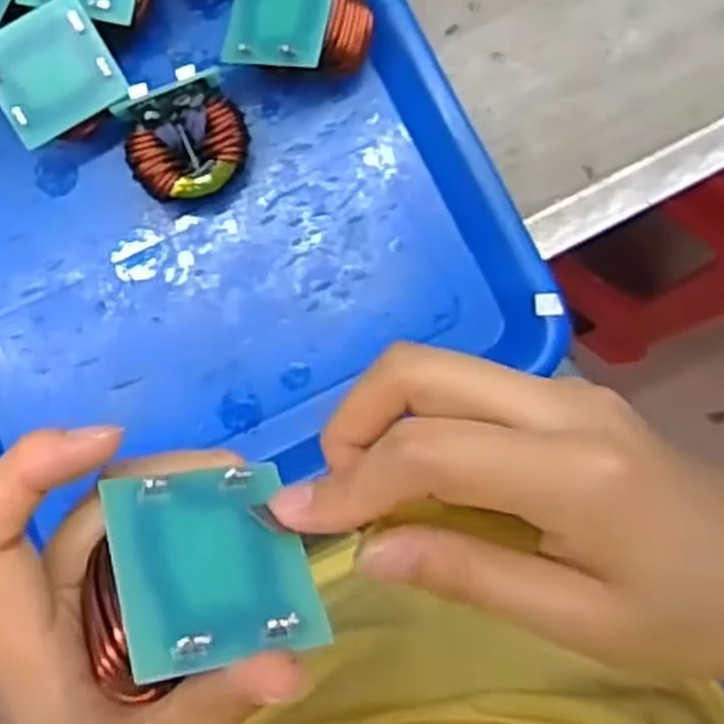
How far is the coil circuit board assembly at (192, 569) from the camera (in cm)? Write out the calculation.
Edges: (82, 617), (329, 617)
Real size ≈ 5.6 cm
Size in the image = 329 − 82 = 247 px
Focal length ≈ 880 px
Distance = focal length × real size ÷ size in the image = 880 × 5.6 ÷ 247 = 20.0 cm
